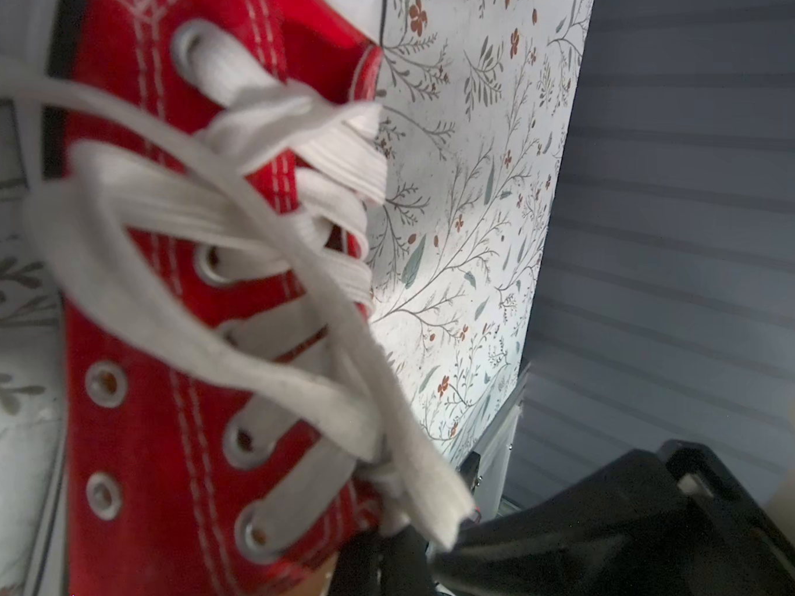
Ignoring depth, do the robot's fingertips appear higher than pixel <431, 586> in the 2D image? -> yes
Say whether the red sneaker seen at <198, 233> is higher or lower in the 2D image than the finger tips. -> higher
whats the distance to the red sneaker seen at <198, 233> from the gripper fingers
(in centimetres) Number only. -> 7.1
